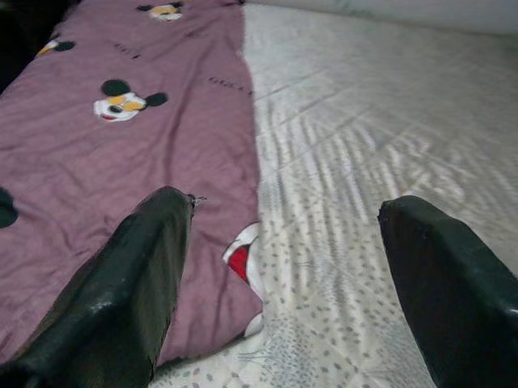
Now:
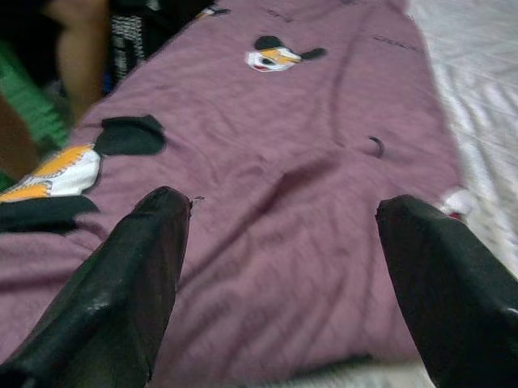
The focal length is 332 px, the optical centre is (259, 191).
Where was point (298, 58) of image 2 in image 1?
[143, 103]
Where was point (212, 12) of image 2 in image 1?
[56, 45]
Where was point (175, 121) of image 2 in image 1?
[24, 188]
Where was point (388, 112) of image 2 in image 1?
[209, 163]
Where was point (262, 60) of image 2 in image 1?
[110, 108]
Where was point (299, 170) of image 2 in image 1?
hidden
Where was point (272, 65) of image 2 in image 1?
[119, 114]
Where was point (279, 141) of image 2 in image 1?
[123, 198]
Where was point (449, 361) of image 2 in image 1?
on the gripper
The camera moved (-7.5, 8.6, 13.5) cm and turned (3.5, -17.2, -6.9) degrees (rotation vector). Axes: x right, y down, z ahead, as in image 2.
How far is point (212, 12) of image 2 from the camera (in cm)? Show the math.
In image 1: (56, 45)
Lens distortion: small
With the camera's turn undone = (56, 45) rotated by (-3.5, 17.2, 6.9) degrees = (192, 69)
Disparity in y = 69 - 12 = 57 px
Pixels from centre = 69 - 191 = -122 px
Depth = (focal length * move down - pixels from centre * move ahead) / disparity = (332 * 8.6 - (-122) * 13.5) / 57 = (2855.2 - (-1647)) / 57 = 4502.2 / 57 = 79.0 cm
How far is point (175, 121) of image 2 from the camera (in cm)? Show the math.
In image 1: (24, 188)
Lens distortion: small
With the camera's turn undone = (24, 188) rotated by (-3.5, 17.2, 6.9) degrees = (151, 189)
Disparity in y = 189 - 121 = 68 px
Pixels from centre = 189 - 191 = -2 px
Depth = (focal length * move down - pixels from centre * move ahead) / disparity = (332 * 8.6 - (-2) * 13.5) / 68 = (2855.2 - (-27)) / 68 = 2882.2 / 68 = 42.4 cm
